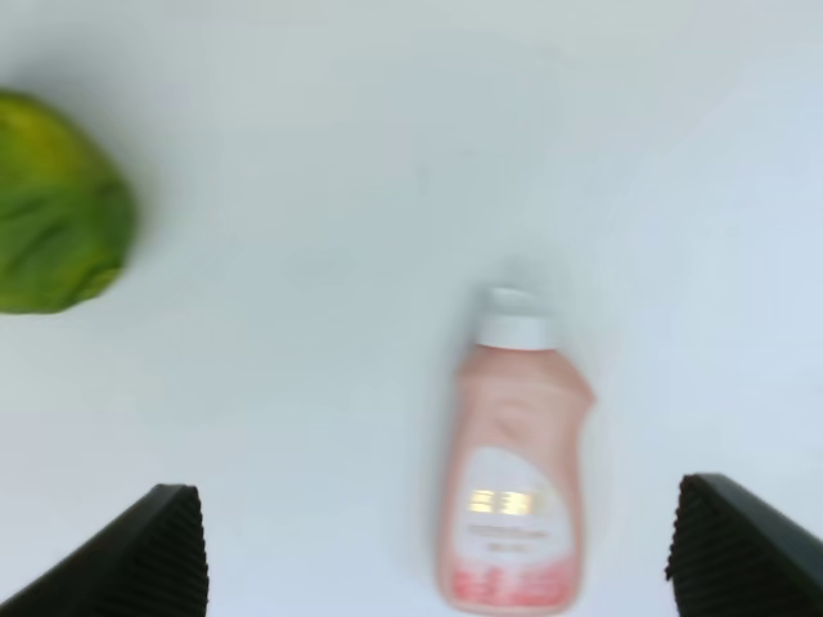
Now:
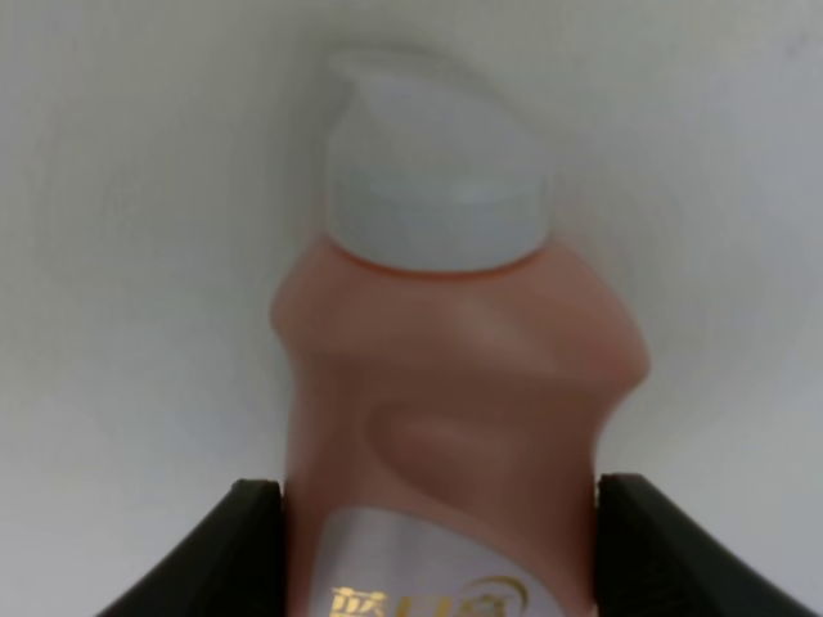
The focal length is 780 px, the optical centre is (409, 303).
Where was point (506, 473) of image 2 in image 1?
[544, 443]
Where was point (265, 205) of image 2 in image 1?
[453, 351]
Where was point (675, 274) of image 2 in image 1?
[608, 388]
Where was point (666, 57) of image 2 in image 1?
[596, 306]
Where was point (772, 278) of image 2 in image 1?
[646, 392]
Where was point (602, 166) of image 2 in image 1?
[577, 343]
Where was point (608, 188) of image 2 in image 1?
[580, 351]
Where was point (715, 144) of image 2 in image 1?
[617, 337]
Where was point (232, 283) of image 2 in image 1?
[436, 381]
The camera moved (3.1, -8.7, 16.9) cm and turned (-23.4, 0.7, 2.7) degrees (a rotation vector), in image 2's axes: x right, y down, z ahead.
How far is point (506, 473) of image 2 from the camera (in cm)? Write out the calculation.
Match in image 1: (544, 443)
Lens distortion: small
Without the rotation = (544, 443) rotated by (23.4, -0.7, -2.7) degrees = (535, 113)
Parallax in y = 113 - 473 = -360 px
Pixels from centre = 113 - 303 = -190 px
Depth = (focal length · move down - pixels from centre · move ahead) / parallax = (780 · (-8.7) - (-190) · 16.9) / (-360) = (-6786 - (-3211)) / (-360) = -3575 / (-360) = 9.9 cm
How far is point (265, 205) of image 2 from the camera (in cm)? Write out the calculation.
Match in image 1: (453, 351)
Lens distortion: small
Without the rotation = (453, 351) rotated by (23.4, -0.7, -2.7) degrees = (440, 19)
Parallax in y = 19 - 205 = -186 px
Pixels from centre = 19 - 303 = -284 px
Depth = (focal length · move down - pixels from centre · move ahead) / parallax = (780 · (-8.7) - (-284) · 16.9) / (-186) = (-6786 - (-4799.6)) / (-186) = -1986.4 / (-186) = 10.7 cm
